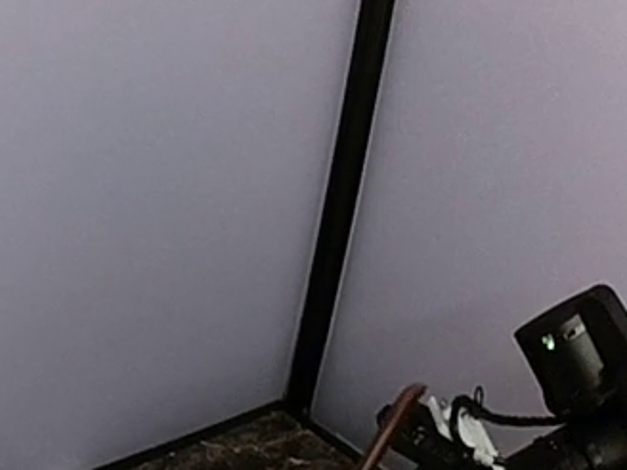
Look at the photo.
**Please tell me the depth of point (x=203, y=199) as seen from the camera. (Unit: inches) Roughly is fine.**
28 in

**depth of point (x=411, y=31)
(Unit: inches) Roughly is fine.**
30 in

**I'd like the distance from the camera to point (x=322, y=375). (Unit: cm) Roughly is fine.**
93 cm

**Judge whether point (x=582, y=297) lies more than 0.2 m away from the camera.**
yes

